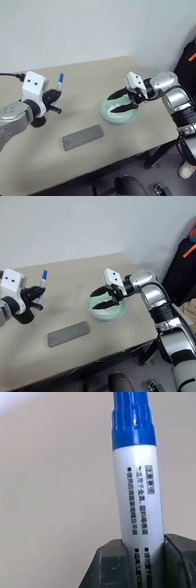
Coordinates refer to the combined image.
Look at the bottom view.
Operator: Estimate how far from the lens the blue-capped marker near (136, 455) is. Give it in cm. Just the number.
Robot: 9.1
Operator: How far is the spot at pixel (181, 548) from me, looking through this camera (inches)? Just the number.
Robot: 3.2
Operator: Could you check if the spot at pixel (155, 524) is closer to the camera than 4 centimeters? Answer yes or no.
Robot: no
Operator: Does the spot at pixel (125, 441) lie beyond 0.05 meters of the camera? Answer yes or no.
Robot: yes
